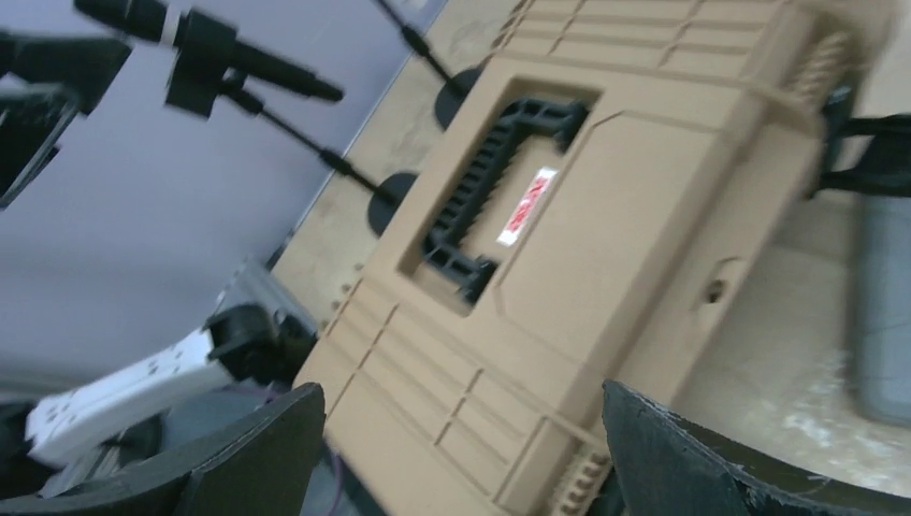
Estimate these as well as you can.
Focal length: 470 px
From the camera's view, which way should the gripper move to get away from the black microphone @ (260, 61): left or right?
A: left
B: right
B
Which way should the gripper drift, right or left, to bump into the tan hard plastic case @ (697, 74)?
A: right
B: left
A
